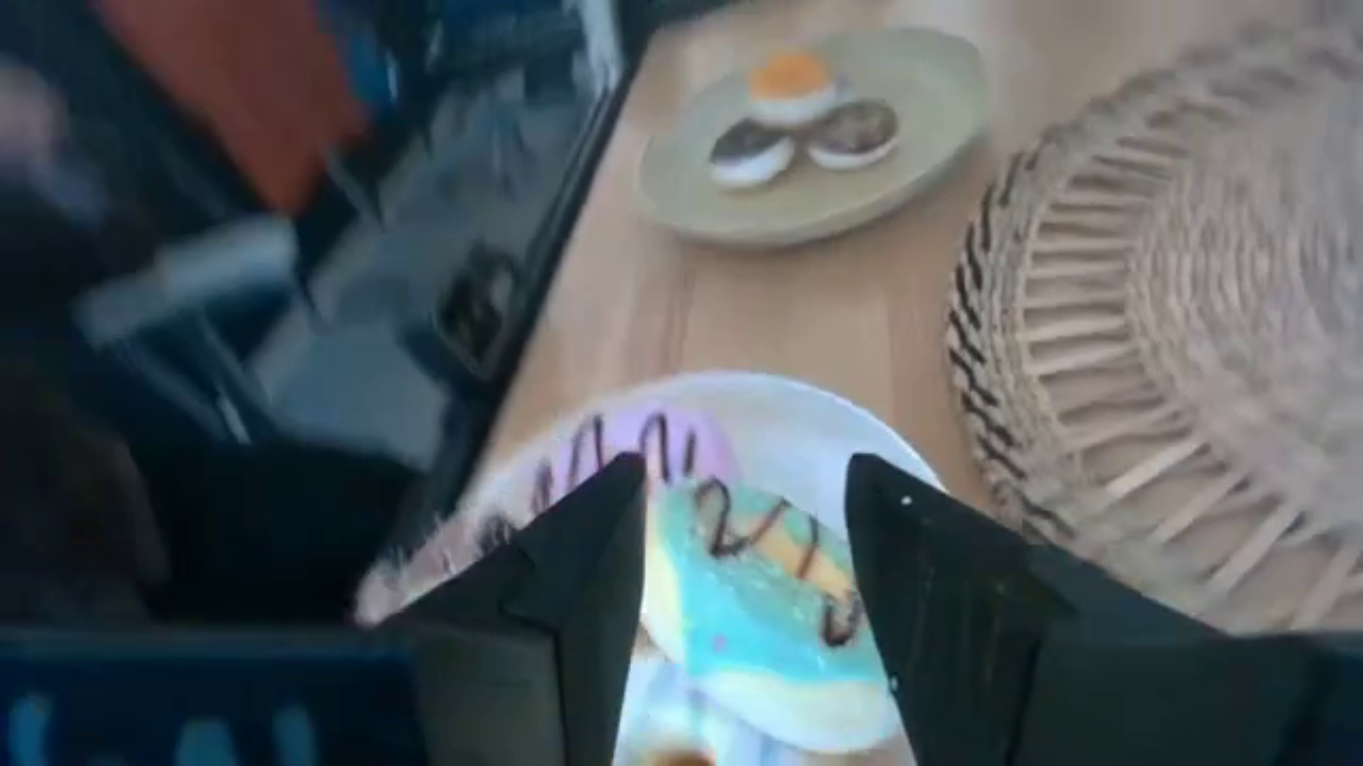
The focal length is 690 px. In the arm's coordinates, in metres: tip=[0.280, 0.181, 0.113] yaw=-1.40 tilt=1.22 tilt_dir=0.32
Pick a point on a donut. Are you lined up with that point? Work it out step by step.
Donut: at (855, 137)
Going straight down, the gripper lands at: (857, 703)
Error right in the image ≈ 0.054 m
Error up in the image ≈ 0.282 m
Image right, in the arm's axes = (cos(yaw), sin(yaw)) = (cos(-1.40), sin(-1.40)) = (0.170, -0.985)
Image up, in the arm's axes = (-sin(yaw), cos(yaw)) = (0.985, 0.170)
Move = error right × image right + error up × image up = 0.054 × (0.170, -0.985) + 0.282 × (0.985, 0.170) = (0.287, -0.005) m
New position = tip + move = (0.280, 0.181) + (0.287, -0.005) = (0.567, 0.176) m
Length of the move = √(0.287² + (-0.005)²) = 0.287 m
Lined up (within 0.02 m)? 0.287 ≥ 0.02, so no
